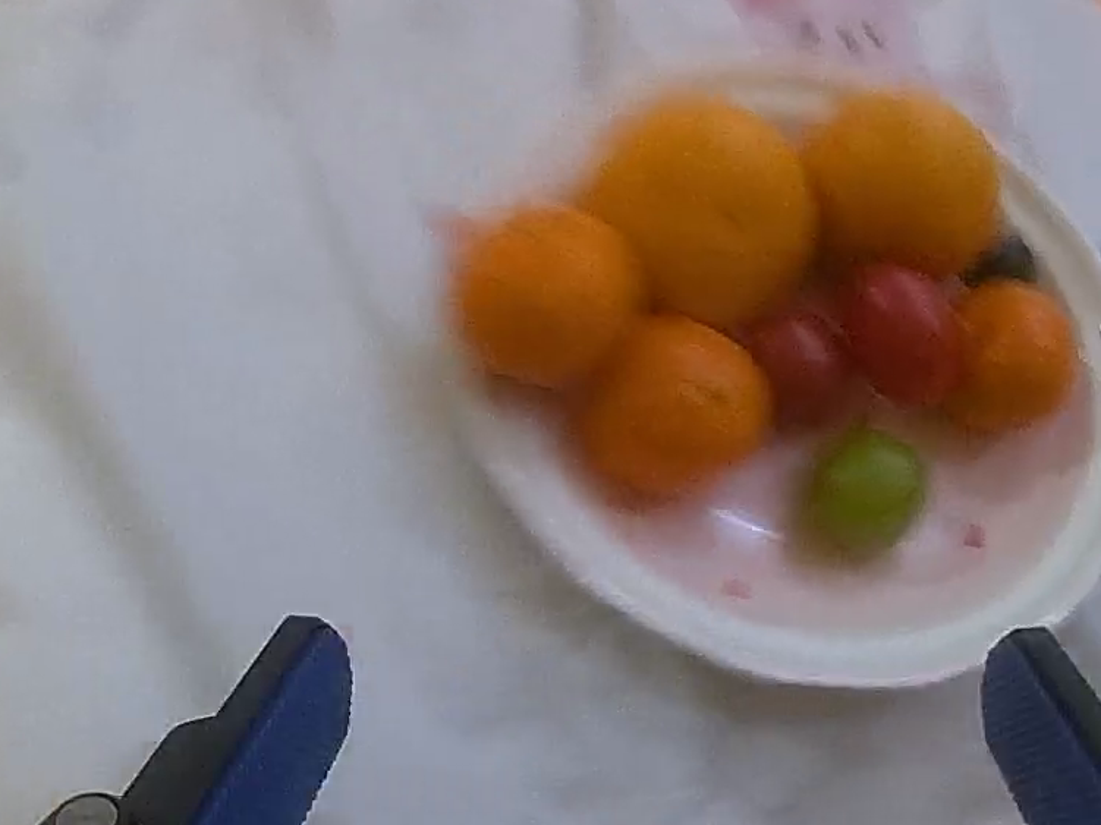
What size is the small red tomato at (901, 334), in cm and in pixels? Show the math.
True size ≈ 3.9 cm
Edge pixels: (884, 264), (919, 405)
Apparent size = √((919 - 884)² + (405 - 264)²) = 145 px
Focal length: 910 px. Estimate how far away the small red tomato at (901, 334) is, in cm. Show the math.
Distance = focal length · true size / apparent size = 910 · 3.9 / 145 = 24.5 cm
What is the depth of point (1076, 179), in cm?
29.6
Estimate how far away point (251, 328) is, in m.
0.218
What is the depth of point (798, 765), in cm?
20.3
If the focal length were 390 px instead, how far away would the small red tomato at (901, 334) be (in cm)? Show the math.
Distance = focal length · true size / apparent size = 390 · 3.9 / 145 = 10.5 cm
